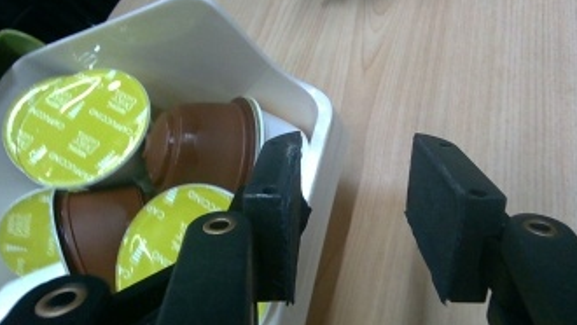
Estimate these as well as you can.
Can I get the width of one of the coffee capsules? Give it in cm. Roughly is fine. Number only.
6
